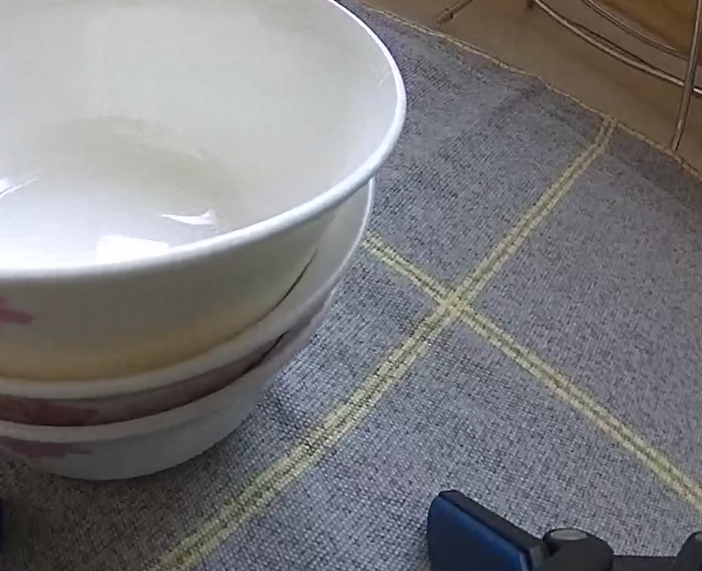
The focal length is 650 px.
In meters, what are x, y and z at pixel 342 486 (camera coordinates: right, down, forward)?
(-0.001, 0.050, 0.159)

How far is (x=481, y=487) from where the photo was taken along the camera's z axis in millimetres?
166

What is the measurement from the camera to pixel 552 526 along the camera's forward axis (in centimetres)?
16.2

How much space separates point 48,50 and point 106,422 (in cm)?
9.4

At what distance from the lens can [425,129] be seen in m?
0.27

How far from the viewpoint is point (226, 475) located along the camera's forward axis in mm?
154

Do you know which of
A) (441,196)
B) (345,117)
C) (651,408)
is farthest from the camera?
(441,196)

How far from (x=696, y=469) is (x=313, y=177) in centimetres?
15.0

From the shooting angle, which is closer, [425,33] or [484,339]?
[484,339]

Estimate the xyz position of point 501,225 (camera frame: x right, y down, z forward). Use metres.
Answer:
(0.056, -0.022, 0.237)

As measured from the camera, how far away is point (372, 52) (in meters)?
0.12

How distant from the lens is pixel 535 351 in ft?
0.66

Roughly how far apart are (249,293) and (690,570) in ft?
0.24

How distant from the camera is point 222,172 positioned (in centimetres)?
14.1

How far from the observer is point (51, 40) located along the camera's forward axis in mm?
139

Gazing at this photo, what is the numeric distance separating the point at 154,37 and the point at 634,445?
17.3cm

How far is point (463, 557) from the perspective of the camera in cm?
12.2

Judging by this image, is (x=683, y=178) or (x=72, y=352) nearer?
(x=72, y=352)

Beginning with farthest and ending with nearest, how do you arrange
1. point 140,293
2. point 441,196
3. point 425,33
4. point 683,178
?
point 425,33 → point 683,178 → point 441,196 → point 140,293

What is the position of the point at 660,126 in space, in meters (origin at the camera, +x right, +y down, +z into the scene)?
(0.169, -0.086, 0.319)

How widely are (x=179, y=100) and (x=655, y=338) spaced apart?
174 mm

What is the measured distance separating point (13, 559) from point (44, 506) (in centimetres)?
1.5

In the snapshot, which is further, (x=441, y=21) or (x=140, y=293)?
(x=441, y=21)
